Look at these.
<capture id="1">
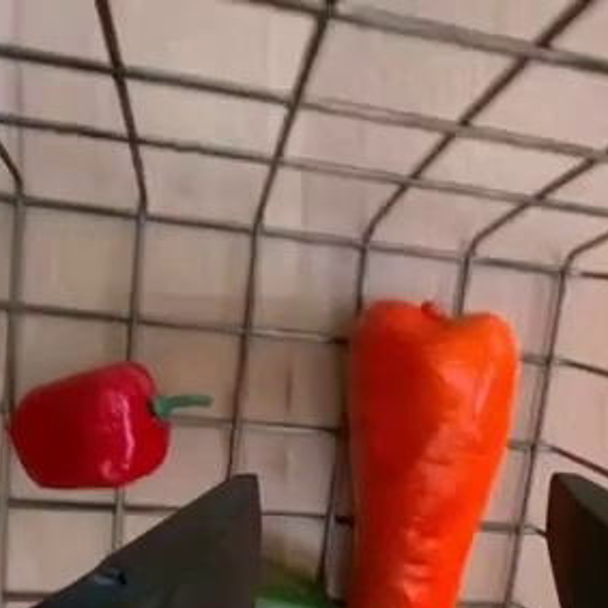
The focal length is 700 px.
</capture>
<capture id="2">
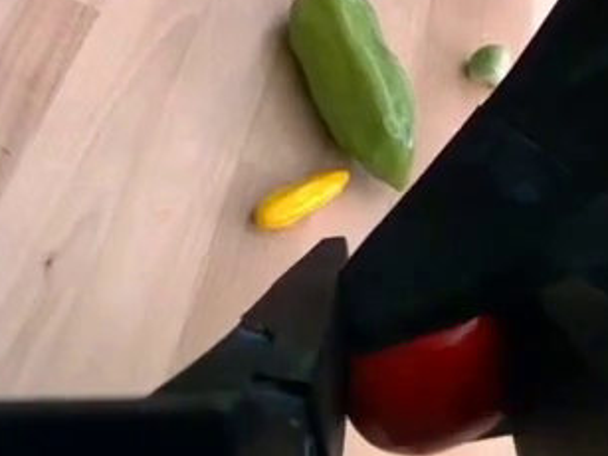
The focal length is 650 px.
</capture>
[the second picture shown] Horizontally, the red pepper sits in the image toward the right.
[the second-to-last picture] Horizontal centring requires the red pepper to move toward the right.
